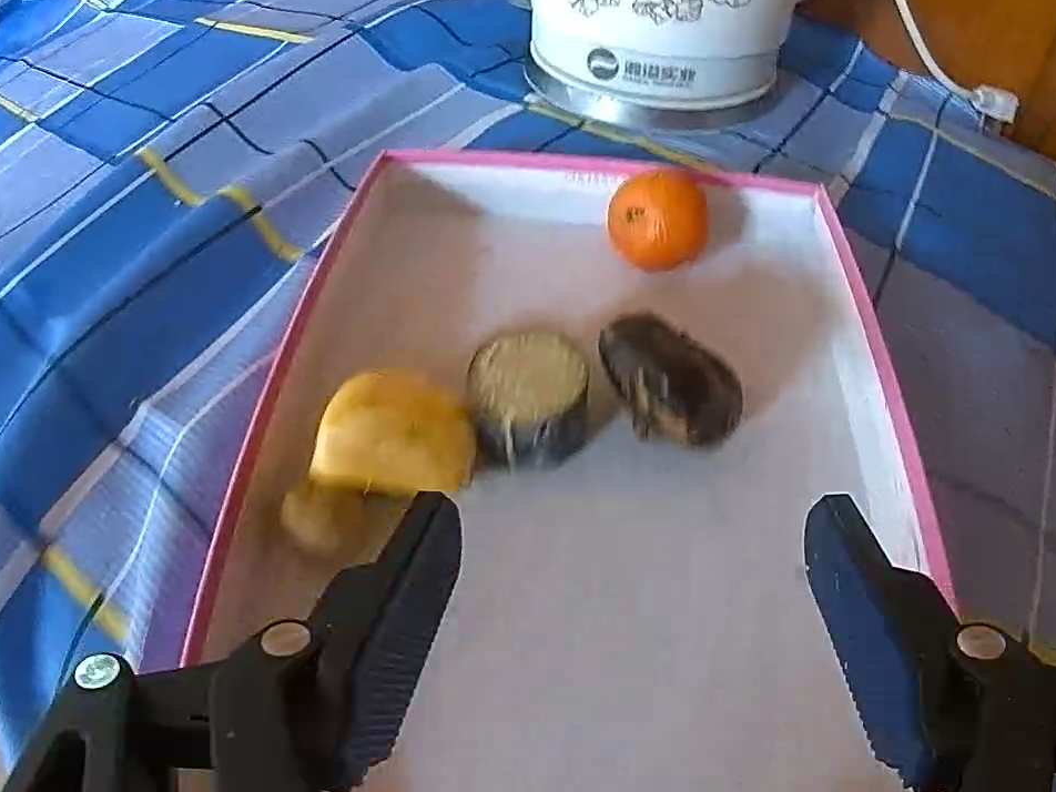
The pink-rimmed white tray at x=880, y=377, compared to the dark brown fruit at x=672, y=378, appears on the right side in the image.
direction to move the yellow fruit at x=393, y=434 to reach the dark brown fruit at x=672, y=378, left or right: right
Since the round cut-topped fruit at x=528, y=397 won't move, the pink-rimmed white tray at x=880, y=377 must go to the left in the image to meet it.
